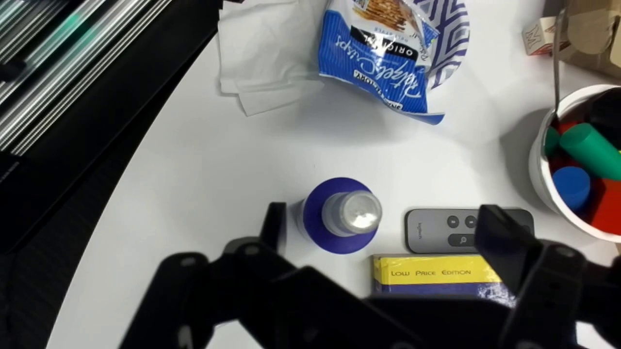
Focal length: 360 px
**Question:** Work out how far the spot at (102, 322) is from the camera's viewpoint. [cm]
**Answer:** I'd estimate 33.5 cm.

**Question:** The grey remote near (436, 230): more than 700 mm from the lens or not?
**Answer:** No

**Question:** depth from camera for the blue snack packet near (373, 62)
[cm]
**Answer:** Around 31.6 cm.

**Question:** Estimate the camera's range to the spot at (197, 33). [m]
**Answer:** Maybe 0.376 m.

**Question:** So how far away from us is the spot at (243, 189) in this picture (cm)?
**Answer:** Approximately 36.2 cm.

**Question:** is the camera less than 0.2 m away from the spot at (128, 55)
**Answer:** No

